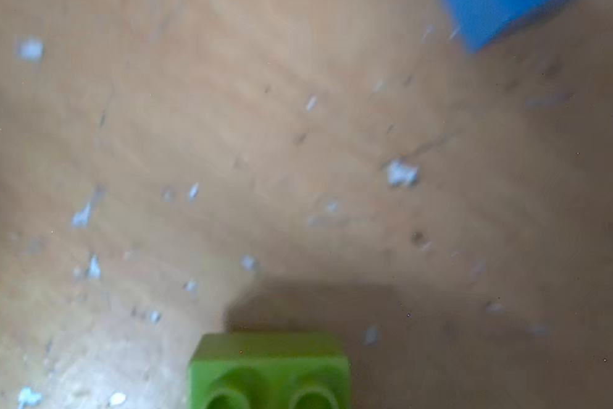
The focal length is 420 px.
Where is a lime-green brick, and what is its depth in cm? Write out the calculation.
Pixel: (269, 395)
Endpoints: (188, 393), (351, 390)
Size in the image = sqrt((351 - 188)^2 + (393 - 390)^2) = 163 px
True size: about 3.0 cm
Depth = focal length * true size / size in the image = 420 * 3.0 / 163 = 7.7 cm
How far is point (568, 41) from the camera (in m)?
0.107
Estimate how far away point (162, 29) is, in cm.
11.0
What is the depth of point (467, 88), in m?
0.108
